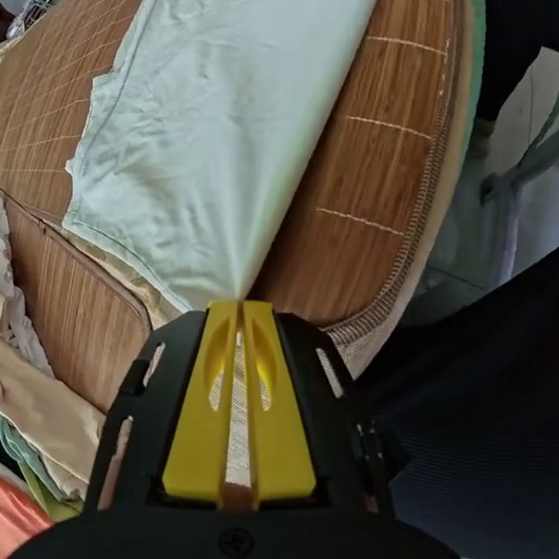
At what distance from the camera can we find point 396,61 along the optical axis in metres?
0.213

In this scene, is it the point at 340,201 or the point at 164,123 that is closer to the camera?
the point at 340,201

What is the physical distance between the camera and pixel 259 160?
0.251 m

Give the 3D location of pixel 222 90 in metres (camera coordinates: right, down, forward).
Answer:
(-0.054, -0.204, 0.284)

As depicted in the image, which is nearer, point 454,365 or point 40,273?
point 454,365

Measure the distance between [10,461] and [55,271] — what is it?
402 millimetres

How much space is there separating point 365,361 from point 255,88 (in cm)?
27.1

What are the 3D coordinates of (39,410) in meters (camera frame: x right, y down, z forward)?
(-0.434, 0.234, 0.396)

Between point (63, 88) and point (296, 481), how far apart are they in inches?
35.94

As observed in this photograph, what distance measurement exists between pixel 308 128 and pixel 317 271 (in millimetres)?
117

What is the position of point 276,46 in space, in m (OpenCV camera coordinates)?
(0.006, -0.233, 0.254)

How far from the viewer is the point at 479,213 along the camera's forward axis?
0.820 meters

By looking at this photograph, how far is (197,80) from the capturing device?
0.305m

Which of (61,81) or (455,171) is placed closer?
(455,171)

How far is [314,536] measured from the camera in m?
0.044

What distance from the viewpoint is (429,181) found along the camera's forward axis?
0.214m

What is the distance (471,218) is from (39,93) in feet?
4.577

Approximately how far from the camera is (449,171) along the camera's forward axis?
0.220 meters

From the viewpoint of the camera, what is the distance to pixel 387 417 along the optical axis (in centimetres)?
22.7

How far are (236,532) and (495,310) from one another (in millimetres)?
270

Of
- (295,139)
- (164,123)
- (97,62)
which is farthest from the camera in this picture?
(97,62)

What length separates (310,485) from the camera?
5.9 cm

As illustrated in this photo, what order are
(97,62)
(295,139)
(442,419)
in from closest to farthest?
(442,419) < (295,139) < (97,62)
